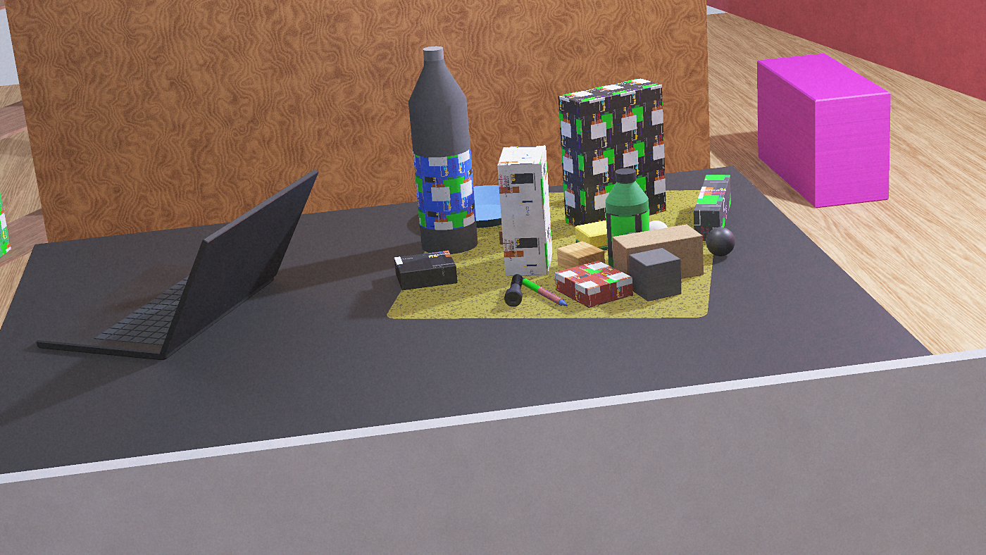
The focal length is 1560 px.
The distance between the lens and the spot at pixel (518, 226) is 2.26 m.
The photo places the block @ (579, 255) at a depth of 2.27 m.
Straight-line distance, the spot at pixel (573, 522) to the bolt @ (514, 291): 0.65 m.
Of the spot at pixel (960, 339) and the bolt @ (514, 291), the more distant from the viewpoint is the spot at pixel (960, 339).
